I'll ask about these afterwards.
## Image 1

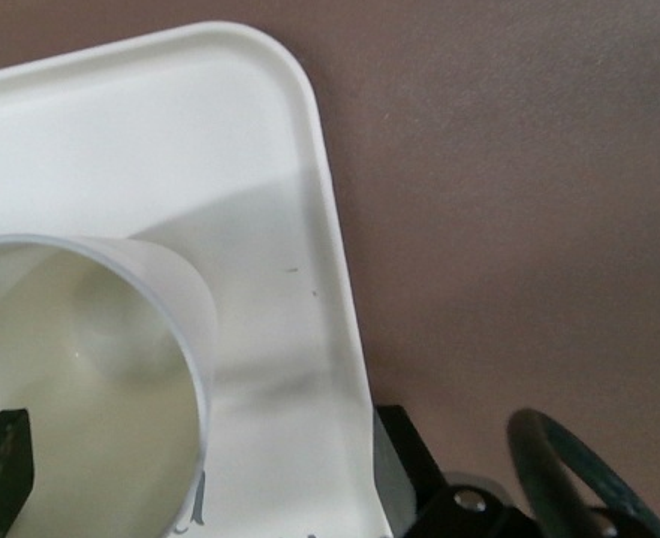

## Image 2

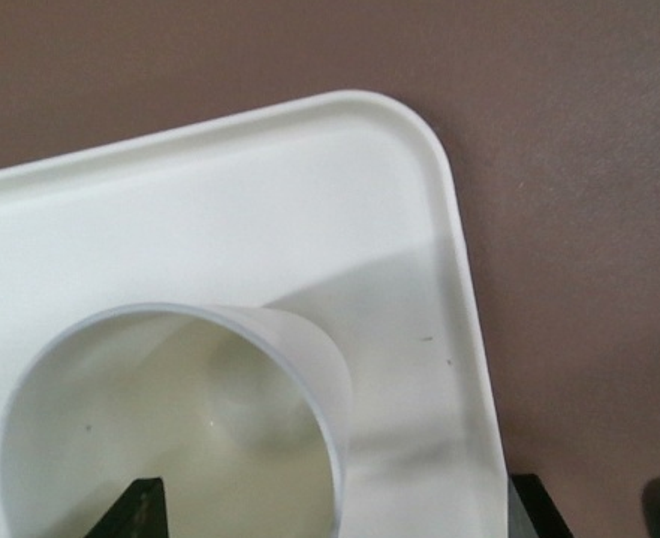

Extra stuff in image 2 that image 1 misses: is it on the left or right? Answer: Left.
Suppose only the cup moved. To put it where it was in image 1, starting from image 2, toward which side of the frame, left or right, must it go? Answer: Left.
